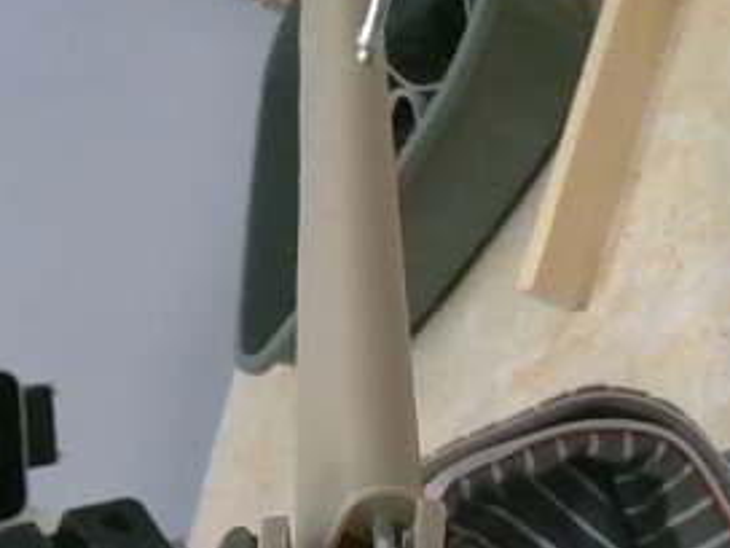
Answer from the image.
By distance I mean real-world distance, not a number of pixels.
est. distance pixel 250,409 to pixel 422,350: 256 mm.
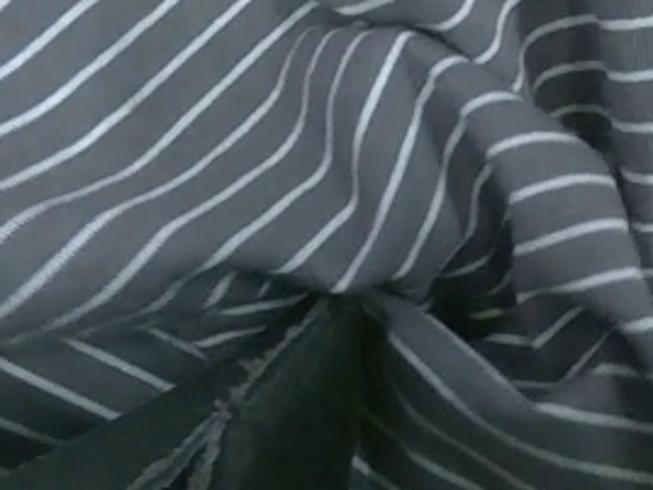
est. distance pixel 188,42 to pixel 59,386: 46 mm.
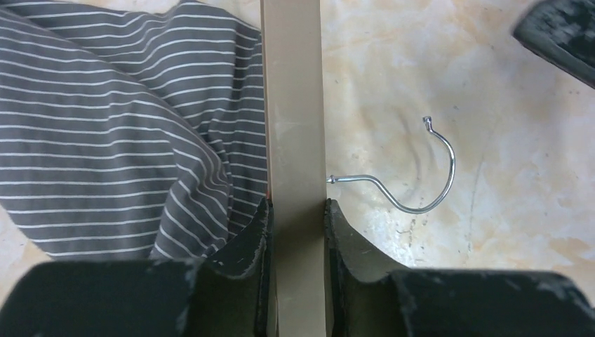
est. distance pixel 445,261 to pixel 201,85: 189 mm.
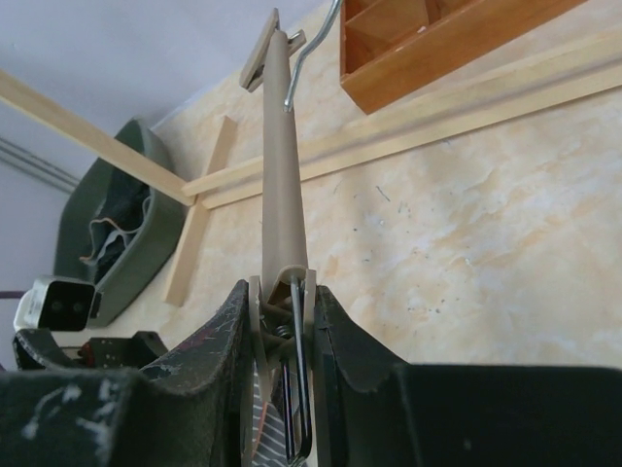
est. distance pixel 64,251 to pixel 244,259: 421 mm.
